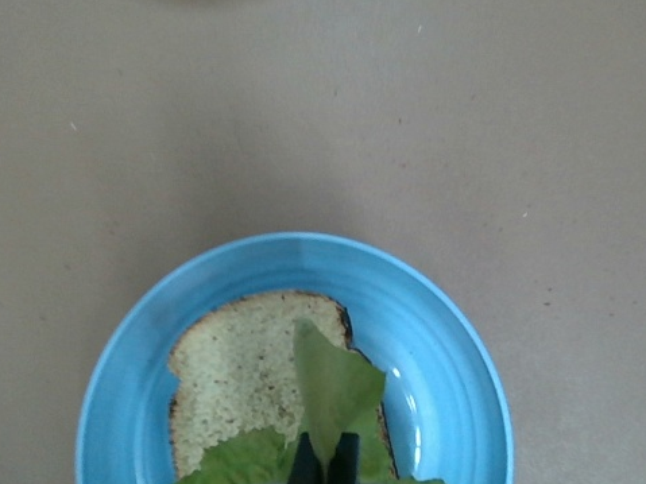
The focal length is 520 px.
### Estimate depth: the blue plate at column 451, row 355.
It's roughly 23 cm from the lens.

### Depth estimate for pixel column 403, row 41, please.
29 cm from the camera.

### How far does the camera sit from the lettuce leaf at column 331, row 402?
16 cm or so.

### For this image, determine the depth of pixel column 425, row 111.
Its depth is about 28 cm.

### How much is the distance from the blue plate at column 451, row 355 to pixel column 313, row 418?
It's about 10 cm.

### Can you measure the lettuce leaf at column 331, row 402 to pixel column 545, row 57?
The distance is about 22 cm.

